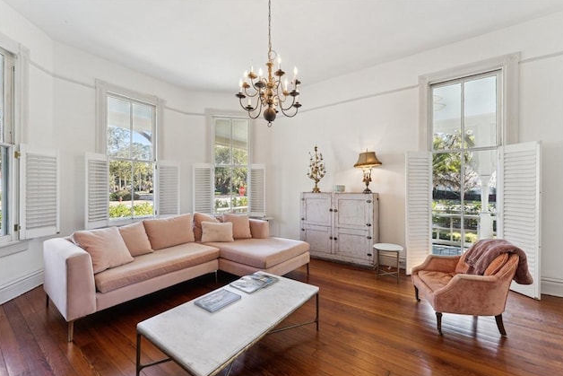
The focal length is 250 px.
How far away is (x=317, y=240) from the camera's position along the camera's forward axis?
4.46 meters

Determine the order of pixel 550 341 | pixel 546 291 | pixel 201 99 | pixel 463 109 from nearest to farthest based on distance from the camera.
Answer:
pixel 550 341
pixel 546 291
pixel 463 109
pixel 201 99

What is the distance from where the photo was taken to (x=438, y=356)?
1951 millimetres

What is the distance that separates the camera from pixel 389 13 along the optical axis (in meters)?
2.93

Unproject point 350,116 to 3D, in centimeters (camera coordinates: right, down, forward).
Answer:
(124, -128, 454)

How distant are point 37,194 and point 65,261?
1583 mm

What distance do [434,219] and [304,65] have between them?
10.5 ft

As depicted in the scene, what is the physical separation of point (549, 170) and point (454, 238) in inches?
52.8

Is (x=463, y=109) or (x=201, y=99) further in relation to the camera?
(x=201, y=99)

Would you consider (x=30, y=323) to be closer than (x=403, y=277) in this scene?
Yes

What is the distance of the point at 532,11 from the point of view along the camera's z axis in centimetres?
295

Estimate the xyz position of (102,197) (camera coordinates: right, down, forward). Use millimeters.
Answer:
(-2723, 152, 3853)

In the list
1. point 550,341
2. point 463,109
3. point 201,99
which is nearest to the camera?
point 550,341

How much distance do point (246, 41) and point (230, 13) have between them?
1.88ft

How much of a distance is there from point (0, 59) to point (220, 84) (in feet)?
9.52

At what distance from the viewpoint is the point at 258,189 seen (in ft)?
17.6

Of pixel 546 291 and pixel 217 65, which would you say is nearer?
pixel 546 291

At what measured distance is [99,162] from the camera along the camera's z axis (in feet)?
12.5

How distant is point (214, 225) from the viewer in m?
3.86

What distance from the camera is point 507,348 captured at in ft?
6.70

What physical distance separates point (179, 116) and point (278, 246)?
3308 millimetres

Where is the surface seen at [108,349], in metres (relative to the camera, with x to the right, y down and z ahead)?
(-1.39, 1.31, 2.04)

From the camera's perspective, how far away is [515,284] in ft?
10.2
